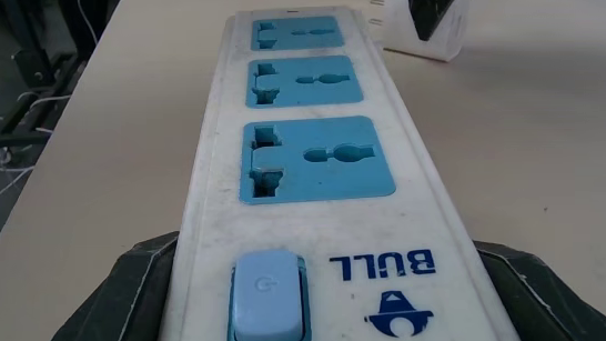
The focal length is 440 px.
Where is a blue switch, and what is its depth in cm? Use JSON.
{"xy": [268, 311], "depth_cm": 6.4}
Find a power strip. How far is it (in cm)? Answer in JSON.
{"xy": [334, 311], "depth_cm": 6.7}
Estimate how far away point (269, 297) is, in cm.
6.6
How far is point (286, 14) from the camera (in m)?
0.175
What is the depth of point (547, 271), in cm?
7.2
